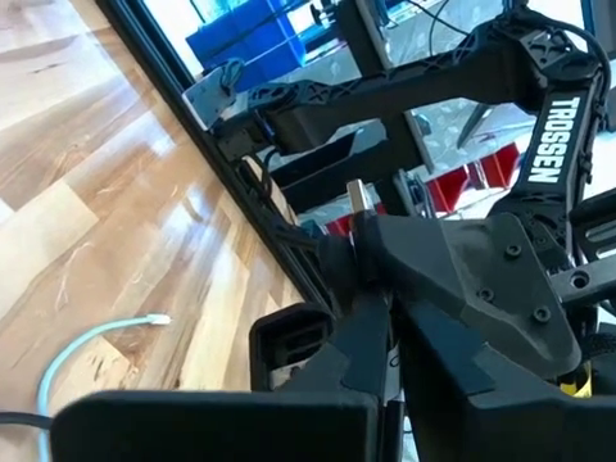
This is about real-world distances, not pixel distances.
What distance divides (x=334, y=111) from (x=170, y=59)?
228mm

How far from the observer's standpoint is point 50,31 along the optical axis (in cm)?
37.7

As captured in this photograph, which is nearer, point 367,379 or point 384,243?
point 367,379

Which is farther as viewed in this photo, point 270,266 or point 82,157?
point 270,266

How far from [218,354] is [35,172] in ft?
0.739

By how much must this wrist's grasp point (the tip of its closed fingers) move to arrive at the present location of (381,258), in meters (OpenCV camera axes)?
(0.002, -0.013, 0.004)

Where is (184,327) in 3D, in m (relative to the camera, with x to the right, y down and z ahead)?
(-0.112, 0.088, 0.386)

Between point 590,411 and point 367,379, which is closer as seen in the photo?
point 590,411

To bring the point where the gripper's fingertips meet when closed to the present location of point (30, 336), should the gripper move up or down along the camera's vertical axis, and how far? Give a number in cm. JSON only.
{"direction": "down", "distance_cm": 4.2}

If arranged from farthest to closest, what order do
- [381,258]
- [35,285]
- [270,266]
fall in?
1. [270,266]
2. [35,285]
3. [381,258]

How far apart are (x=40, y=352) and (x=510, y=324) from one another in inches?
10.16

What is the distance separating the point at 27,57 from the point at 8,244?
0.167 meters

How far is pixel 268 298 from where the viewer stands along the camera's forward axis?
23.12 inches

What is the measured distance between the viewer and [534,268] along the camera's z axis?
0.478ft

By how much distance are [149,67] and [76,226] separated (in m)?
0.268

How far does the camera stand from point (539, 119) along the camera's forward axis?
32.9 centimetres

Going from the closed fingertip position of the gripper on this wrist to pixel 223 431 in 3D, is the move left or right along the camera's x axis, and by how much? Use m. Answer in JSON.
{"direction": "left", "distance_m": 0.026}

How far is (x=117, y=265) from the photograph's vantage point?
1.119 ft

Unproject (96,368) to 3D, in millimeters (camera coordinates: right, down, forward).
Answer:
(-139, 92, 284)

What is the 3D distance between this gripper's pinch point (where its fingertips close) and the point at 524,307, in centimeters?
6.7

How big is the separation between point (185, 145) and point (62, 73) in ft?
0.572

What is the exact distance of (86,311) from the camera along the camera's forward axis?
296 mm

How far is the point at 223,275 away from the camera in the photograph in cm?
49.4

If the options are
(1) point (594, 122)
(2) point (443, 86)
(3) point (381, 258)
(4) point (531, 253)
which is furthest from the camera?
(2) point (443, 86)

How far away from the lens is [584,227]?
0.165m

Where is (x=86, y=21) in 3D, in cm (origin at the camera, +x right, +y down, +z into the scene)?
(-22.2, -21.1, 43.4)

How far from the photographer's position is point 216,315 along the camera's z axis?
0.445m
